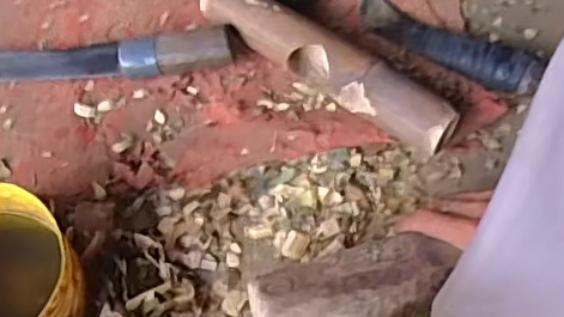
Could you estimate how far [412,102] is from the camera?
60.8cm

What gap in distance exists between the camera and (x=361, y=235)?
60.7cm

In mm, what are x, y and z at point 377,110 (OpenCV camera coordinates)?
(86, -43, 611)

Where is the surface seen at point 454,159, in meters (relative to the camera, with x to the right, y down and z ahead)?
(0.162, 0.001, 0.637)

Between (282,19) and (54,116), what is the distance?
9.37 inches

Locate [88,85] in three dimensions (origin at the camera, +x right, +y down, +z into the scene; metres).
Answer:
(-0.191, -0.072, 0.674)

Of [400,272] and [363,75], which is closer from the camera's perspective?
[400,272]

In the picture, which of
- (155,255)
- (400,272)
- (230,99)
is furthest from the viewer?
(230,99)

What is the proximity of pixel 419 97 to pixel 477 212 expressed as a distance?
128 mm

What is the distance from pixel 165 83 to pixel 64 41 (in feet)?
0.40

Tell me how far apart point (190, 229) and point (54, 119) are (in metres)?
0.18

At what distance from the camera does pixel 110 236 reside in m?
0.59

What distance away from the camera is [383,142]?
2.103 ft

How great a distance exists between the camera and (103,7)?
717mm

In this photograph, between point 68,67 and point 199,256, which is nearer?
point 199,256

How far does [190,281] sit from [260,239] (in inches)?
2.81

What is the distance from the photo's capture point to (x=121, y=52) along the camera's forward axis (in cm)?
65.7

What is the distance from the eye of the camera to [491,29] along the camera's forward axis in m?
0.70

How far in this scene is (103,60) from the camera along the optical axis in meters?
0.67

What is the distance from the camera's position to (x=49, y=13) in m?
0.72

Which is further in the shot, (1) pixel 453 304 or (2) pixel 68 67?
(2) pixel 68 67

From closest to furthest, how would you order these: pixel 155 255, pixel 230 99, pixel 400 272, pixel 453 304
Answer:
pixel 453 304
pixel 400 272
pixel 155 255
pixel 230 99

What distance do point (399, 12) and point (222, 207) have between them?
10.81 inches
